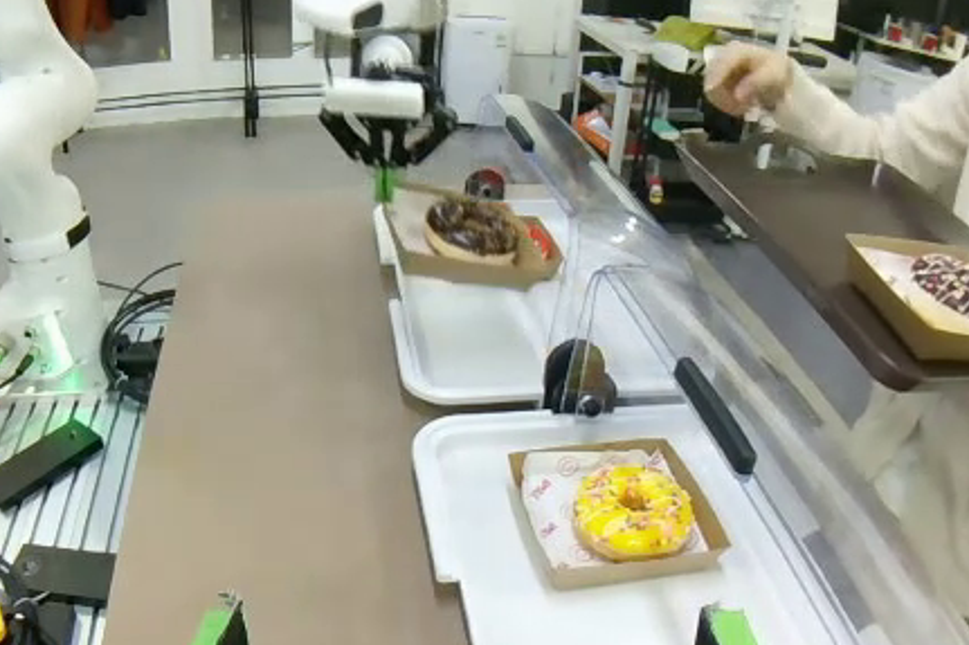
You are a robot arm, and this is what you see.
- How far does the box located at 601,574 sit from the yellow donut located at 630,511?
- 5.8cm.
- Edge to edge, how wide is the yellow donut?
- 9.3cm.
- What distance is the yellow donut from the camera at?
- 60.3cm.
